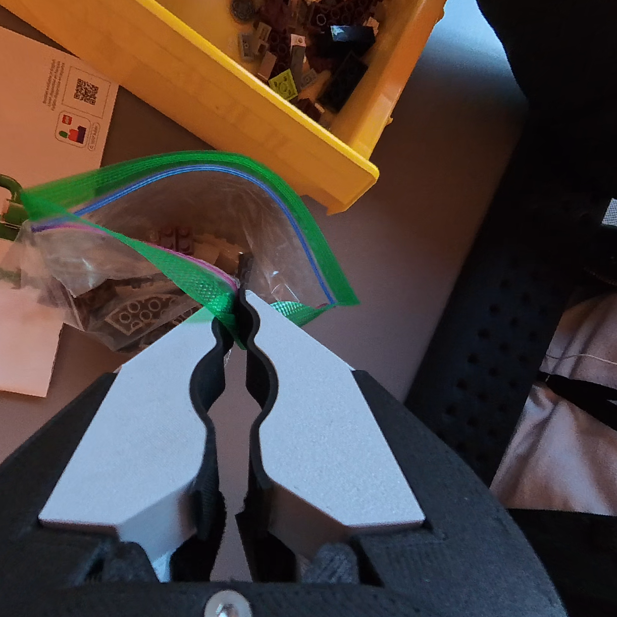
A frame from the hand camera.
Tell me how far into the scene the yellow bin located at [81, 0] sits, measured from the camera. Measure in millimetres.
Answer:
166mm or so.
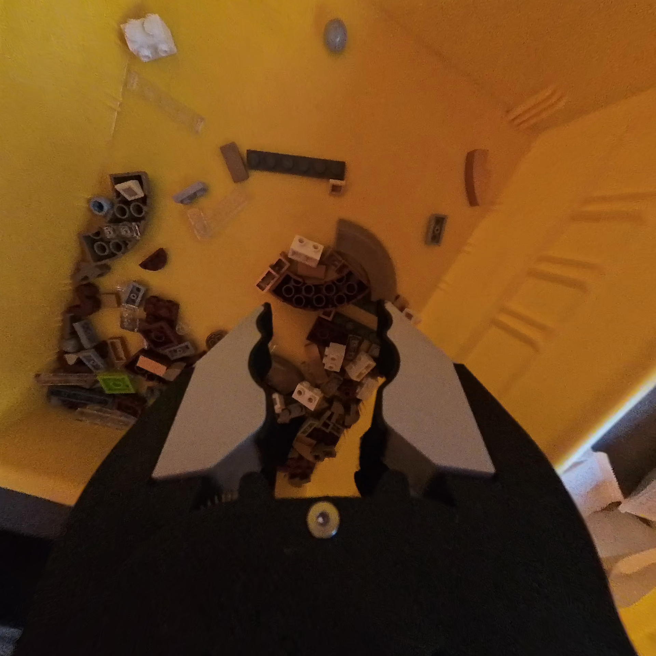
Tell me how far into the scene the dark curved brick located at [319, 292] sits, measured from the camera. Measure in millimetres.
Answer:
149mm or so.
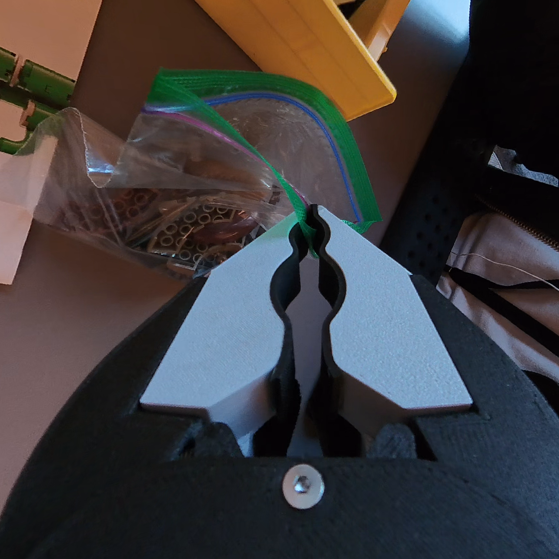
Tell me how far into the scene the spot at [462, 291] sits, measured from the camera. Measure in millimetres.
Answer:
364mm or so.
